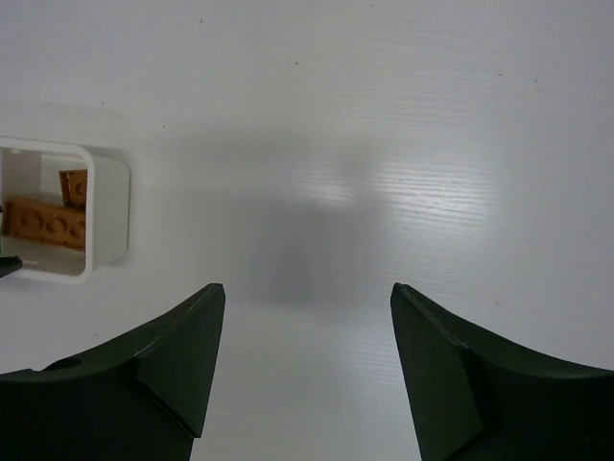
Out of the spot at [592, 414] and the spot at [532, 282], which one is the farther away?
the spot at [532, 282]
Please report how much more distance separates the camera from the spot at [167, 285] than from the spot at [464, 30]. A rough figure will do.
approximately 54 mm
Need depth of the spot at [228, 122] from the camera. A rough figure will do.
approximately 299 mm
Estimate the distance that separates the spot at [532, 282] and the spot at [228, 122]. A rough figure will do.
approximately 269 mm
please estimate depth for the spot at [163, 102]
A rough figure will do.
approximately 303 mm
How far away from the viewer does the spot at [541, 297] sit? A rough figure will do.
approximately 291 mm
